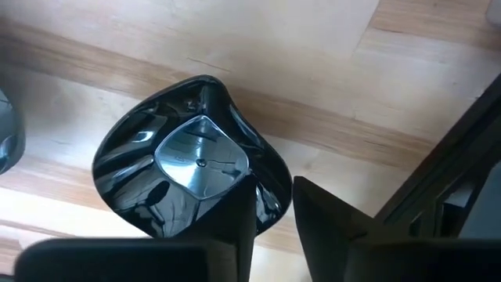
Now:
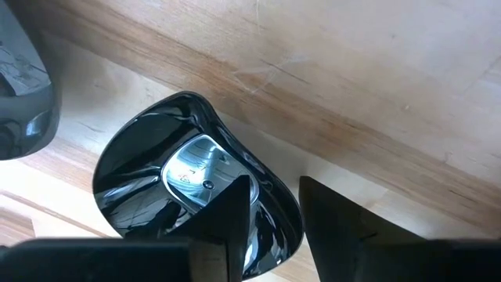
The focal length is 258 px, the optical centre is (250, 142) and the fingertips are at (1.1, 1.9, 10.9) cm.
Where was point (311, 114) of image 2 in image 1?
[241, 97]
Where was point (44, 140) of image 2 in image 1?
[11, 162]
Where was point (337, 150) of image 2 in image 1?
[271, 123]
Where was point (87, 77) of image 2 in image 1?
[44, 97]
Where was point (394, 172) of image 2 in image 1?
[319, 134]
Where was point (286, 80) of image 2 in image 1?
[213, 72]
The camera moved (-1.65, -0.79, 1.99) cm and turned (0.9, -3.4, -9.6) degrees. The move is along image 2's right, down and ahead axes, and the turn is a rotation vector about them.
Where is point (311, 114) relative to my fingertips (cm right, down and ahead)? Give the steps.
In image 1: (241, 97)
Lens distortion: small
Corrected for the turn = (241, 97) rotated by (-0.9, 3.4, 9.6) degrees = (264, 102)
Parallax in x = 264 − 311 = -47 px
Pixels from centre = 264 − 250 = 14 px
Depth = (focal length × move right − pixels from centre × move ahead) ÷ parallax = (258 × (-1.65) − 14 × 1.99) ÷ (-47) = (-425.7 − 27.86) ÷ (-47) = -453.56 ÷ (-47) = 9.7 cm
Right of the camera = (x − centre x) × depth ÷ focal length = (311 − 250) × 9.7 ÷ 258 = 2.3 cm
Down from the camera = (y − centre y) × depth ÷ focal length = (114 − 142) × 9.7 ÷ 258 = -1.1 cm
From the fingertips = (right, down, depth) − fingertips = (2.3, -1.1, 9.7) − (1.1, 1.9, 10.9) = (1.2, -3.0, -1.2) cm
If I closed now, would that point be between the fingertips? no
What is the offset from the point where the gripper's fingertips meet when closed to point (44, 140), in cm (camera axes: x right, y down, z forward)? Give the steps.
In image 1: (11, 162)
Lens distortion: small, but the point shifts too little to triangulate reliably
Estimated depth ≈ 10.4 cm
Right of the camera = (x − centre x) × depth ÷ focal length = (44 − 250) × 10.4 ÷ 258 = -8.3 cm
Down from the camera = (y − centre y) × depth ÷ focal length = (140 − 142) × 10.4 ÷ 258 = -0.1 cm
From the fingertips = (right, down, depth) − fingertips = (-8.3, -0.1, 10.4) − (1.1, 1.9, 10.9) = (-9.4, -2.0, -0.5) cm
If I closed now, would that point be between the fingertips? no
